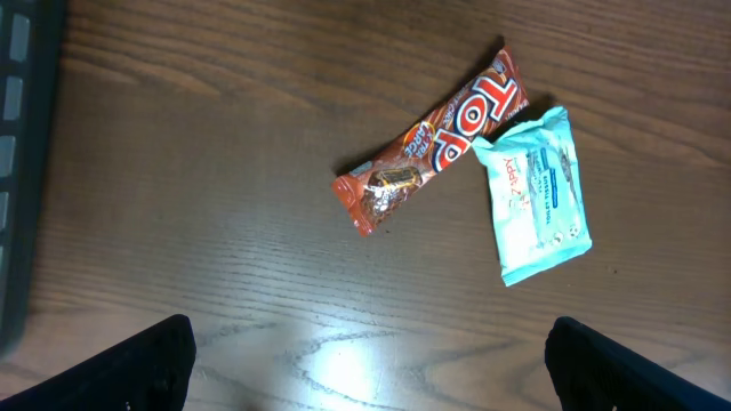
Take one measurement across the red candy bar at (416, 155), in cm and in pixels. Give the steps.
Physical span: about 16.7 cm
Edges: (349, 209), (519, 76)
Apparent span = sqrt((519 - 349)^2 + (209 - 76)^2) = 216 px
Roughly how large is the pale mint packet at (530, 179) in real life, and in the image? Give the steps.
Physical span: about 12.1 cm
Edges: (518, 125), (551, 267)
Apparent span = sqrt((551 - 518)^2 + (267 - 125)^2) = 146 px
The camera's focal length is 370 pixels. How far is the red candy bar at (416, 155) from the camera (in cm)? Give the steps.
Distance = focal length * physical span / apparent span = 370 * 16.7 / 216 = 28.6 cm
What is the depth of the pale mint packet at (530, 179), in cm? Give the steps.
Distance = focal length * physical span / apparent span = 370 * 12.1 / 146 = 30.7 cm
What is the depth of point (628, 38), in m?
0.31
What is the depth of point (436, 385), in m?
0.34
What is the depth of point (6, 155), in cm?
23.0
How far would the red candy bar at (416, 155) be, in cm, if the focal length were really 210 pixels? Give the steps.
Distance = focal length * physical span / apparent span = 210 * 16.7 / 216 = 16.2 cm
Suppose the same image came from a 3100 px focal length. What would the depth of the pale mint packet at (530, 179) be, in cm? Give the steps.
Distance = focal length * physical span / apparent span = 3100 * 12.1 / 146 = 256.9 cm
